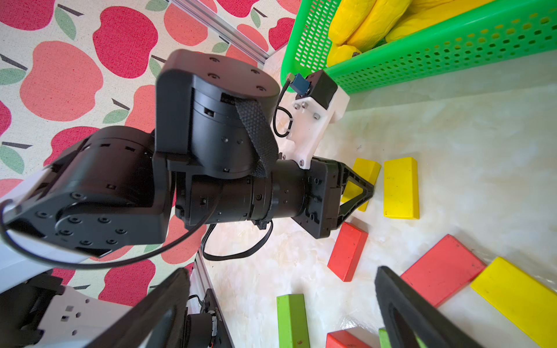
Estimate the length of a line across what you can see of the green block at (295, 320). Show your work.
True size: about 4.0 cm
Edges: (277, 322), (306, 320)
Size in the image = sqrt((306 - 277)^2 + (322 - 320)^2) = 29 px
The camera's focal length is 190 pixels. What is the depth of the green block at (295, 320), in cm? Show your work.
Depth = focal length * true size / size in the image = 190 * 4.0 / 29 = 26.2 cm
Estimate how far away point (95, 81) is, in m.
0.558
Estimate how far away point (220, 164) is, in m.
0.125
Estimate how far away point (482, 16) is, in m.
0.121
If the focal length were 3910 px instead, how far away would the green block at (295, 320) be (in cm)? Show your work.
Depth = focal length * true size / size in the image = 3910 * 4.0 / 29 = 539.3 cm
